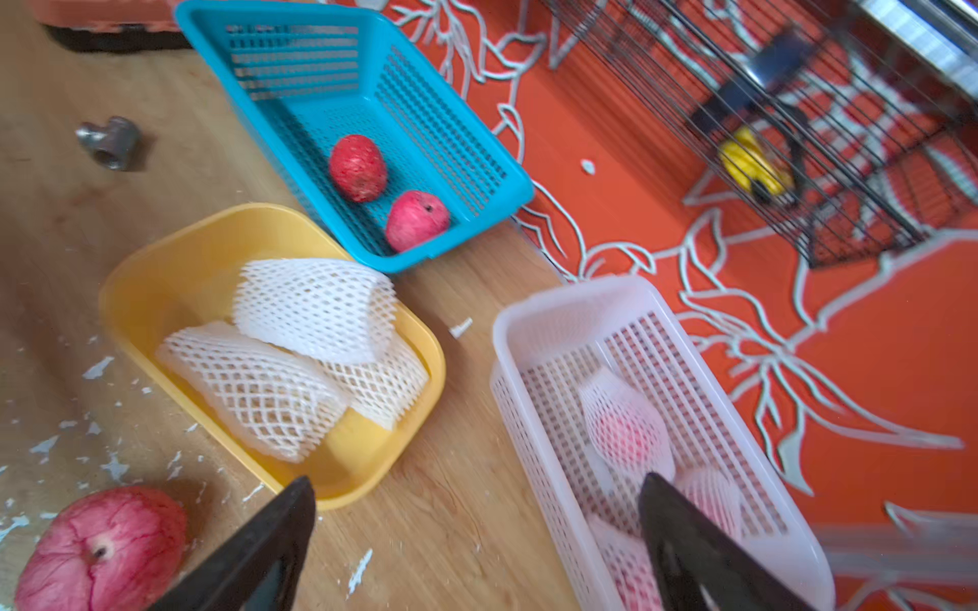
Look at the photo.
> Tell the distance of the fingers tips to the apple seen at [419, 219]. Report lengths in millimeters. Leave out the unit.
330
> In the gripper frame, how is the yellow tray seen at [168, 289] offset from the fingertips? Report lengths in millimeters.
268 left; 37 down; 200 forward
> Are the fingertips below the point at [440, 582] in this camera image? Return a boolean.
False
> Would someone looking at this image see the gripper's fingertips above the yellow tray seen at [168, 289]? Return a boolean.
False
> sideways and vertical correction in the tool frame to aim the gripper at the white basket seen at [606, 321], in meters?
0.173 right; 0.150 down
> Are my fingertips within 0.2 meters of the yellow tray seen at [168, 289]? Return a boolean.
False
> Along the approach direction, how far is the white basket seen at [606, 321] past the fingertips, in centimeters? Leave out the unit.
34.8
